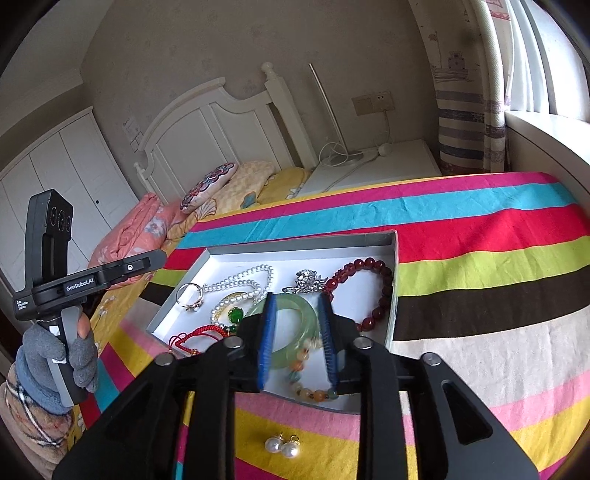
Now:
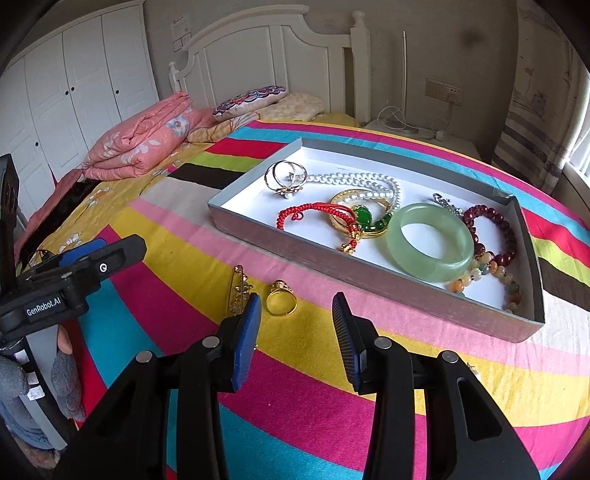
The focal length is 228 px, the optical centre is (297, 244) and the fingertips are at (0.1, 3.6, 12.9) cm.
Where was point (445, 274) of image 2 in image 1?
[279, 363]
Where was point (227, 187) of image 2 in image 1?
[157, 313]
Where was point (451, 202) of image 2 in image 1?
[317, 274]
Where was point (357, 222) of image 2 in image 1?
[226, 328]
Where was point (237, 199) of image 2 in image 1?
[165, 321]
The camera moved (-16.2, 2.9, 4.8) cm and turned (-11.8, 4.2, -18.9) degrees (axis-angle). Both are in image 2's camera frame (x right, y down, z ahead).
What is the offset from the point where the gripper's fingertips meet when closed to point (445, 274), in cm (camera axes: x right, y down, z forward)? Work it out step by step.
In image 1: (279, 363)
Lens distortion: too large to triangulate
Depth ≈ 13.6 cm
Right of the camera ≈ 10.6 cm
Down from the camera ≈ 2.2 cm
Offset = (right, down, depth) − fingertips = (10.6, 2.2, 13.6) − (0.1, 3.6, 12.9) = (10.5, -1.4, 0.7) cm
Is that point where the fingertips would close? no
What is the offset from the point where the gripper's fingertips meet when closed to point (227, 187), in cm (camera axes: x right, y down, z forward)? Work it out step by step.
In image 1: (157, 313)
Lens distortion: too large to triangulate
Depth ≈ 20.6 cm
Right of the camera ≈ -6.7 cm
Down from the camera ≈ -5.4 cm
Offset = (right, down, depth) − fingertips = (-6.7, -5.4, 20.6) − (0.1, 3.6, 12.9) = (-6.8, -9.0, 7.7) cm
Is that point where the fingertips would close? no
